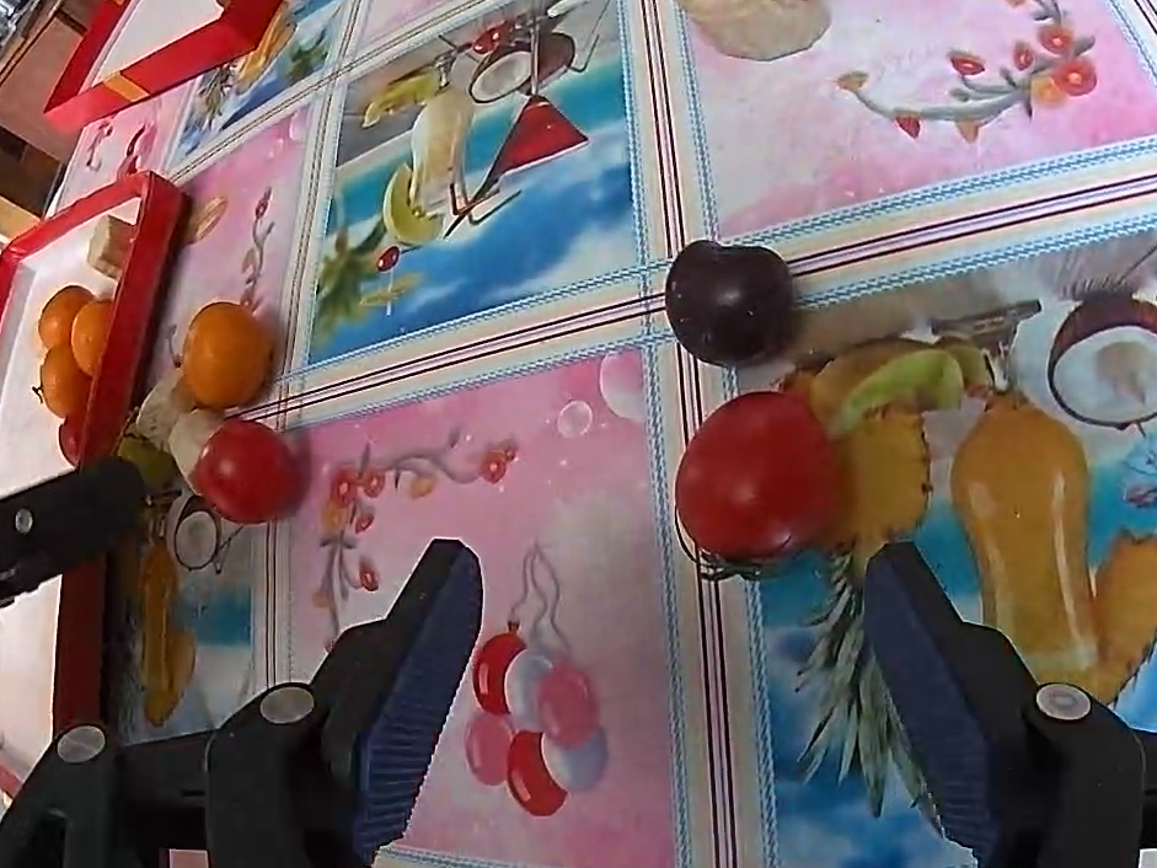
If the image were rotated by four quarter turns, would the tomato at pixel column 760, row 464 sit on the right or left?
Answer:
right
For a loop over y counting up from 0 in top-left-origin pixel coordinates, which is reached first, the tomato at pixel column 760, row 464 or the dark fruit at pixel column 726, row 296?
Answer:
the dark fruit
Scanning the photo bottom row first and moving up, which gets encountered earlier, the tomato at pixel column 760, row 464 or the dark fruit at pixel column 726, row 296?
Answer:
the tomato
